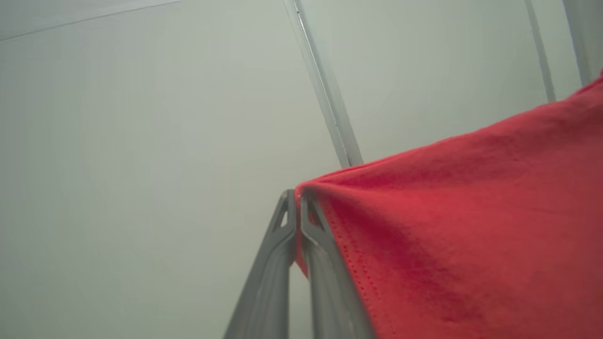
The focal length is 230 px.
1. is pixel (202, 220) closer than 100 centimetres to the camera
yep
2. From where this photo was taken, how far away is pixel (281, 173) (centimetres)? Roughly is fine. Say it as you would aloud.
sixty-one centimetres
3. Pixel (186, 28) closer than 34 centimetres to the lens?
nope
4. Which one's nearer, pixel (88, 39) or pixel (422, 86)?
pixel (88, 39)
